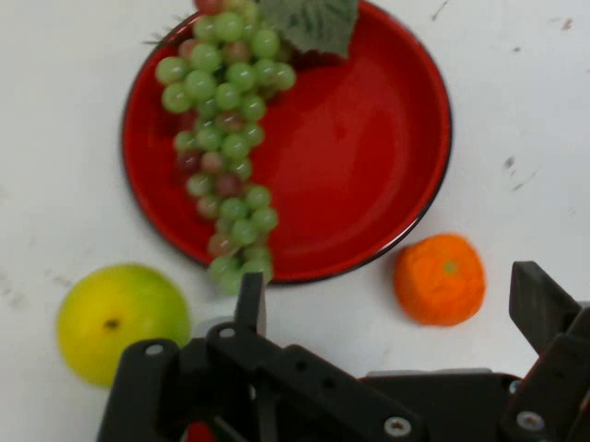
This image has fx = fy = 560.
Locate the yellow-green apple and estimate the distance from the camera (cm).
(121, 319), 34.0 cm
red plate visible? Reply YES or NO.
YES
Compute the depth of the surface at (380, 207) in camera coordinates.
approximately 40.4 cm
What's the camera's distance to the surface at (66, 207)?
approximately 43.1 cm
